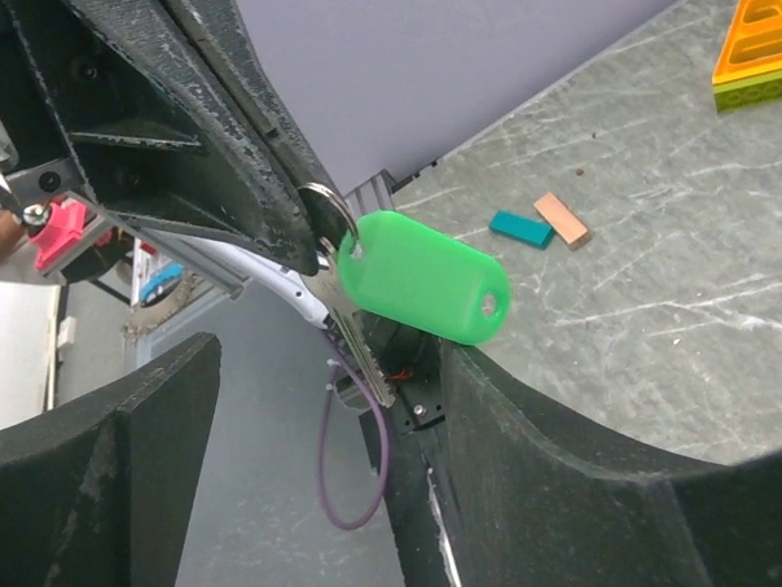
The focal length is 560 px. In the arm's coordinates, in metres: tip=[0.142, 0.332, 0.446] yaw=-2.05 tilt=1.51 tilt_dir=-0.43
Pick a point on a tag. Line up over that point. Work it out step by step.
Tag: at (421, 279)
Going straight down, the gripper lands at: (657, 565)
Error right in the picture ~ 0.038 m, ignoring height (the point only appears left of the landing spot because of the viewpoint)
Error up in the picture ~ -0.003 m
Picture right, in the arm's axes = (cos(yaw), sin(yaw)) = (cos(-2.05), sin(-2.05)) = (-0.461, -0.887)
Picture up, in the arm's axes = (-sin(yaw), cos(yaw)) = (0.887, -0.461)
Move = error right * picture right + error up * picture up = 0.038 * (-0.461, -0.887) + (-0.003) * (0.887, -0.461) = (-0.020, -0.032) m
Goal = tip + move = (0.142, 0.332) + (-0.020, -0.032) = (0.122, 0.300) m
Distance to move = sqrt((-0.020)**2 + (-0.032)**2) = 0.038 m
Already lined up (within 0.02 m)? 0.038 >= 0.02, so no
